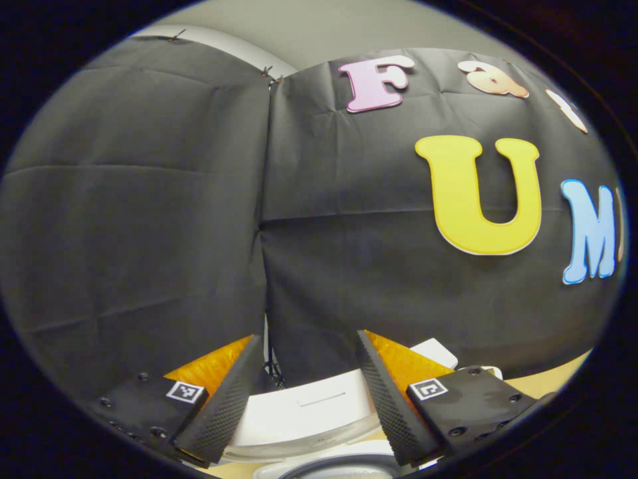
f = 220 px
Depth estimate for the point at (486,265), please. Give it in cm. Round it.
39 cm.
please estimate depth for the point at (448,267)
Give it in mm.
436 mm.
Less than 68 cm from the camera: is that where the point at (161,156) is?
Yes.
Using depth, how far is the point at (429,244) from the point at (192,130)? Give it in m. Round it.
0.77 m.
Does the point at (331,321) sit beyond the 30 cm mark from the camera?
Yes.
